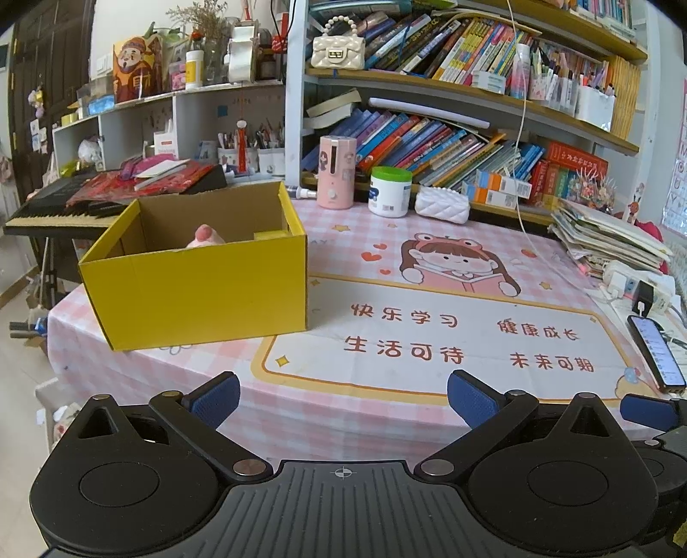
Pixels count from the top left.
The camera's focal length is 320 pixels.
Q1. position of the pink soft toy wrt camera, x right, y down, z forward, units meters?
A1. (-0.174, -0.073, 0.367)

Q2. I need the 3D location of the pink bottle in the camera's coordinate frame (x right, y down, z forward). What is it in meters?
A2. (-0.020, -0.268, 0.659)

